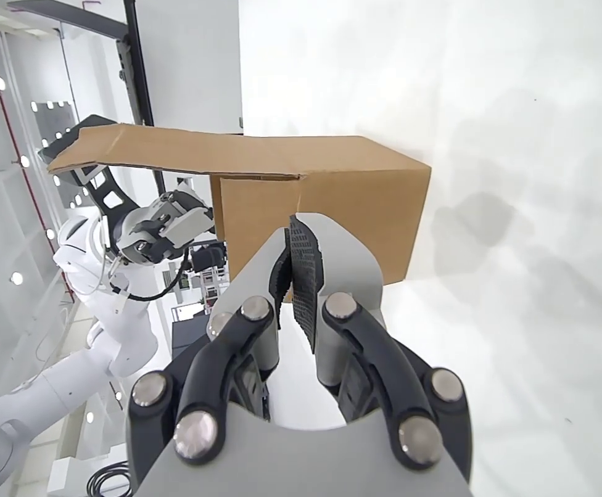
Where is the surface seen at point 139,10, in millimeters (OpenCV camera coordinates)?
(-388, -562, 661)

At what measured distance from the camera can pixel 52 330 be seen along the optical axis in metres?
5.60

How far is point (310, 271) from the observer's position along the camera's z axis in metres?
0.10

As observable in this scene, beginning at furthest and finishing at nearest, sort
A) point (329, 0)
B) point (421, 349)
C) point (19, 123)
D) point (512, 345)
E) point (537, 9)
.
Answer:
point (19, 123) → point (329, 0) → point (421, 349) → point (512, 345) → point (537, 9)

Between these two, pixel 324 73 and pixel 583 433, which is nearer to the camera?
pixel 583 433

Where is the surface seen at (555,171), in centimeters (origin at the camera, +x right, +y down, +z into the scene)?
(9.6, -2.9, 10.3)

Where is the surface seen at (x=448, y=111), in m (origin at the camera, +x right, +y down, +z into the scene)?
(0.075, -0.071, 0.145)

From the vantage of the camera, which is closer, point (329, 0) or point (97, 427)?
point (329, 0)

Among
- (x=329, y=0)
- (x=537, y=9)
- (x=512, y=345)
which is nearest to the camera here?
(x=537, y=9)

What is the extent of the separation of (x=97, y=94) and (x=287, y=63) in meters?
6.94

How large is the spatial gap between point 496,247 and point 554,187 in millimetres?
38

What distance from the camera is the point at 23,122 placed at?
208.77 inches

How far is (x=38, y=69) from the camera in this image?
5162mm

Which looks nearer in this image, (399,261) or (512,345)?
(512,345)

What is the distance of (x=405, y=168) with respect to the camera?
15.9 centimetres

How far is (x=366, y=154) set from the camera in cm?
17.5

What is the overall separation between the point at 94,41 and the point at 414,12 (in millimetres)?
7261

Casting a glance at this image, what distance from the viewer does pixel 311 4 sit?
0.27 m

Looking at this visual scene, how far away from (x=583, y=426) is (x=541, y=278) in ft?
0.20

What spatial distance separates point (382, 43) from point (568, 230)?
15.9 centimetres

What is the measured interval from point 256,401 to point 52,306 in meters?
7.59

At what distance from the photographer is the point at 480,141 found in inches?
5.16

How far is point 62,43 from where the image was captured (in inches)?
198.08
